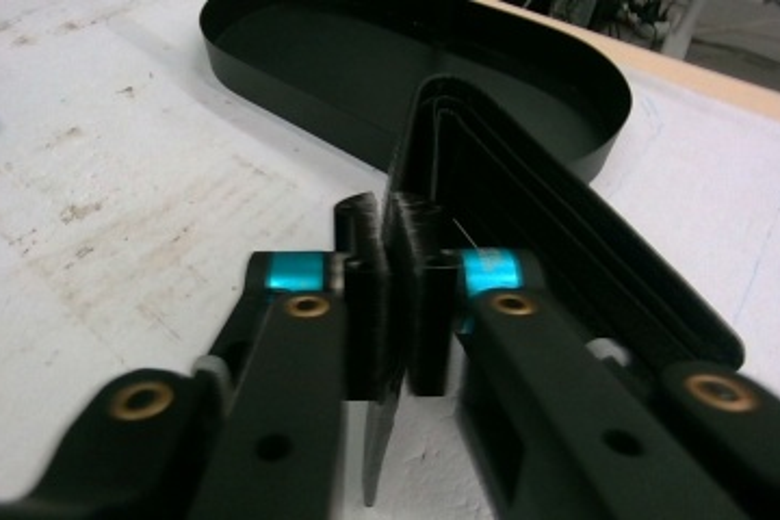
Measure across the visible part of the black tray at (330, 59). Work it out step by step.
Physical span ≈ 25.6 cm
Opposite edges: (214, 73), (630, 95)
Span in pixels = √((630 − 214)² + (95 − 73)²) = 417 px
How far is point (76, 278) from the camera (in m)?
0.23
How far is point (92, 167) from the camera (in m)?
0.28
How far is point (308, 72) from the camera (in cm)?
33.1
